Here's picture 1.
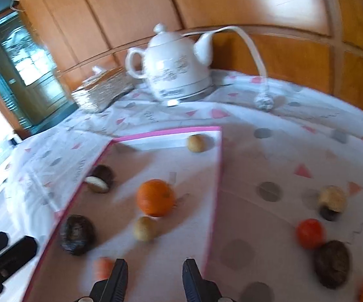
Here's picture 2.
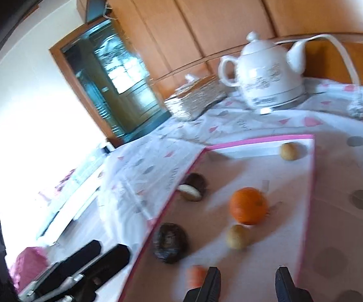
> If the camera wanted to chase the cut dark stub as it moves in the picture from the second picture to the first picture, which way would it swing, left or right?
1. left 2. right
1
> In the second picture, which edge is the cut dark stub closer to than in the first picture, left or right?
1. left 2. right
2
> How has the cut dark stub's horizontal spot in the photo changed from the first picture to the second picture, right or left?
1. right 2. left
1
